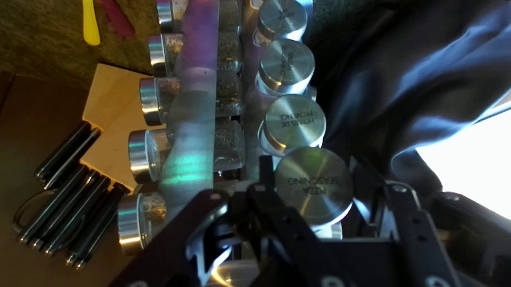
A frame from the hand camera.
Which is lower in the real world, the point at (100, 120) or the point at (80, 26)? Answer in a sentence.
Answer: It's the point at (80, 26).
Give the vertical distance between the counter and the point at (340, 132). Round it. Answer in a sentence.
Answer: Its height is 5 in.
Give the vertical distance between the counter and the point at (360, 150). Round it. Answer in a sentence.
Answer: Its height is 6 in.
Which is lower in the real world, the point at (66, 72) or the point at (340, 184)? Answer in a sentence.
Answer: The point at (66, 72) is lower.
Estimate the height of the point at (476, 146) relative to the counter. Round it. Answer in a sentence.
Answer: Its height is 6 in.
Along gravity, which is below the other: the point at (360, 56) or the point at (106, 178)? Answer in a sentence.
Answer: It's the point at (360, 56).
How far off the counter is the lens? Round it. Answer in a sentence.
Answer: The camera is at 14 in.
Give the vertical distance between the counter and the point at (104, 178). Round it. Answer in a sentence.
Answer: Its height is 8 in.
